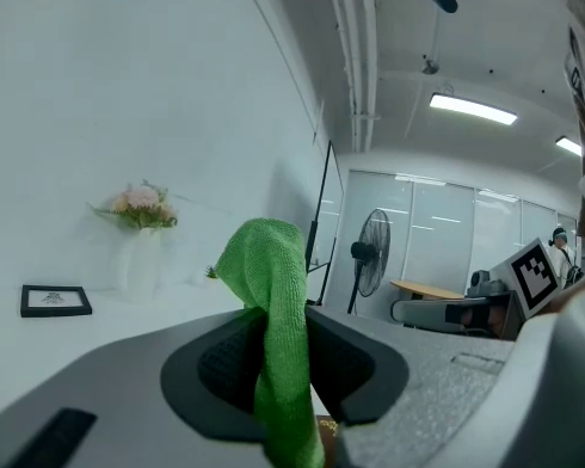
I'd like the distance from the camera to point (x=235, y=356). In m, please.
Point (x=235, y=356) sits about 0.07m away.

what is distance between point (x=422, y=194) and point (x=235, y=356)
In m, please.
That's roughly 3.40m.

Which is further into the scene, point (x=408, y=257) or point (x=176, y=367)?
Point (x=408, y=257) is more distant.

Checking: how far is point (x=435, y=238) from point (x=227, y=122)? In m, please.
The distance is about 3.13m.

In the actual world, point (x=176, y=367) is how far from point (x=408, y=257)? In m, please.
They're about 3.11m apart.

